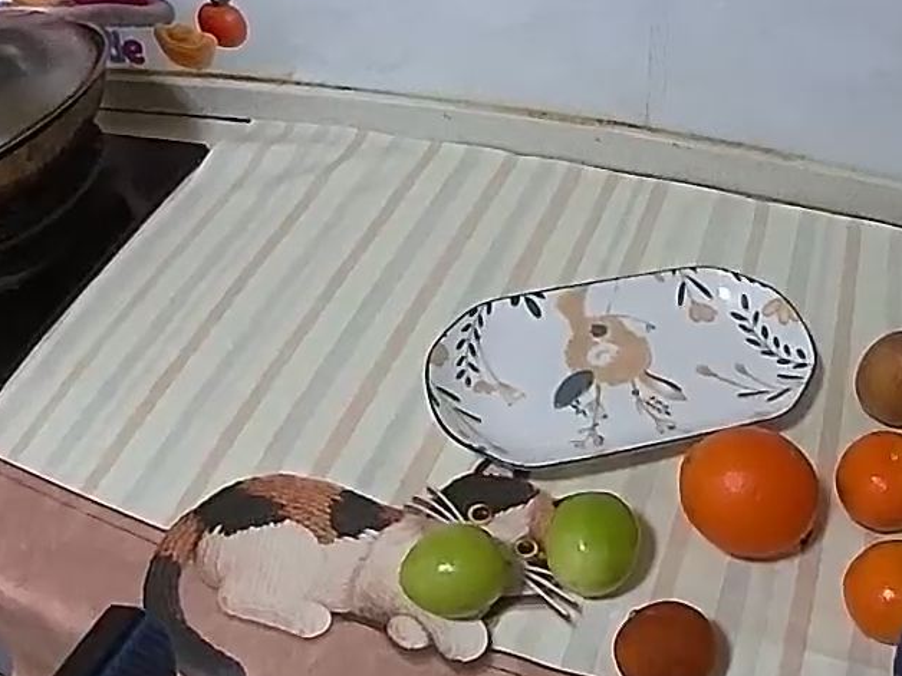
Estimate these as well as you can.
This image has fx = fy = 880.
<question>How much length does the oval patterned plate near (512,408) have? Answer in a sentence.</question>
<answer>End to end, the oval patterned plate near (512,408) spans about 28 centimeters.</answer>
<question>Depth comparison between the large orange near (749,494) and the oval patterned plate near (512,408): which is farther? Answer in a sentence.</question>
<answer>Between the large orange near (749,494) and the oval patterned plate near (512,408), the greater distance from the camera belongs to the oval patterned plate.</answer>
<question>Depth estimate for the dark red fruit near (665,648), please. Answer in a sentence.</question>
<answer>Looking through the camera, the dark red fruit near (665,648) is about 46 centimeters away.</answer>
